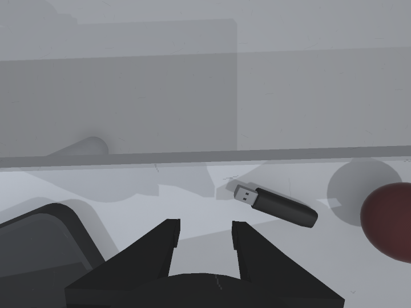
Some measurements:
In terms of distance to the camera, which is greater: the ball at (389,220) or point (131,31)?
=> point (131,31)
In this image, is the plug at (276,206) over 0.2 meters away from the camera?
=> no
